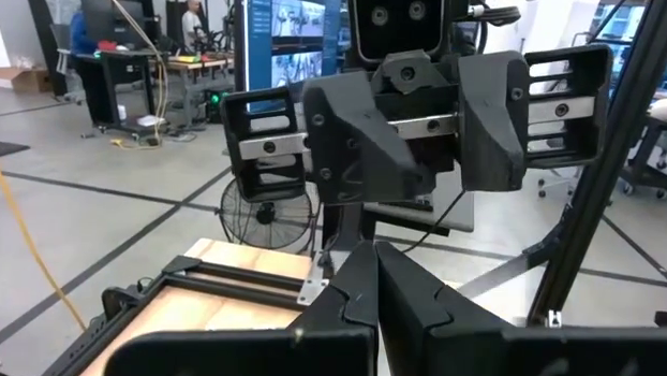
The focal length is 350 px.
I wonder if the point at (467, 114) is further away from the camera than the point at (134, 114). (Y/N) N
I wonder if the point at (58, 309) is further away from the camera than the point at (132, 207). (Y/N) N
I wonder if the point at (328, 176) is further away from the camera than the point at (510, 204). (Y/N) N
